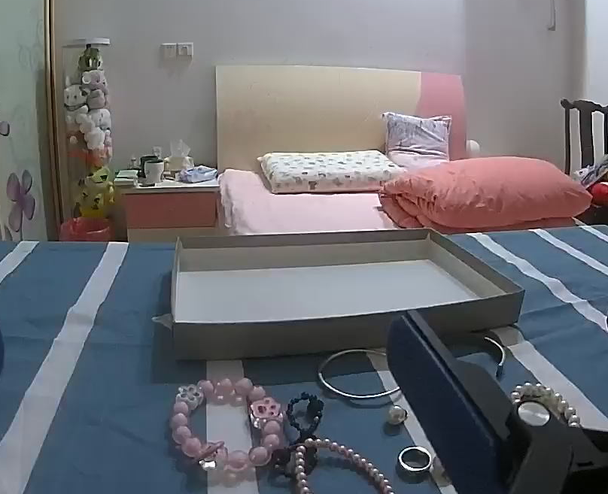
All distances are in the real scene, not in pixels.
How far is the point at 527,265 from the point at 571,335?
0.183 meters

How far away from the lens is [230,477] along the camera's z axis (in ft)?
0.793

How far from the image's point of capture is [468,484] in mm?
76

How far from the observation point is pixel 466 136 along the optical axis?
8.969ft

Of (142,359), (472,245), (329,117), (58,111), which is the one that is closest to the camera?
(142,359)

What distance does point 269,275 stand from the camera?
0.521 m

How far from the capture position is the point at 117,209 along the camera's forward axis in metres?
2.166

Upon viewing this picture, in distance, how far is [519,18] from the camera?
2.620 meters

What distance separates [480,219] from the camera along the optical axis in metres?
1.431

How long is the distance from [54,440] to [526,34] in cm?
333.2

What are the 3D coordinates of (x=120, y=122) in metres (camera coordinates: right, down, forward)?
(-0.962, -0.658, 2.242)

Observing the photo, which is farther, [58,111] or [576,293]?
[58,111]

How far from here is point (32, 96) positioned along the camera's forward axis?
5.937 feet

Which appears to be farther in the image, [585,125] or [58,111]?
[585,125]

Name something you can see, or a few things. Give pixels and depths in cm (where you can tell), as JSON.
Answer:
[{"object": "nightstand", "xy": [172, 212], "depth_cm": 212.0}, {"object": "pink bead bracelet", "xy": [226, 423]}, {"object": "shallow grey tray", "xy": [342, 325], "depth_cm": 36.7}, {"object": "bed", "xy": [350, 203], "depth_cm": 196.7}, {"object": "small pink pearl bracelet", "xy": [342, 486]}]

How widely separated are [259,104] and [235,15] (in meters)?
0.502

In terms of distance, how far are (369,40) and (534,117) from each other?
52.94 inches

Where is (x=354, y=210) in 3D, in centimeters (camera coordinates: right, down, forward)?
(20.7, -14.5, 187.0)
